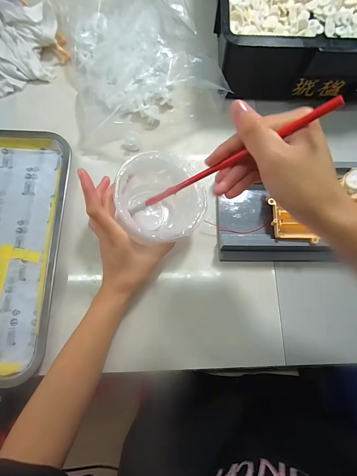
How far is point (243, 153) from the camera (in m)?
0.24
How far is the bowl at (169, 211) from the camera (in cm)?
32.3
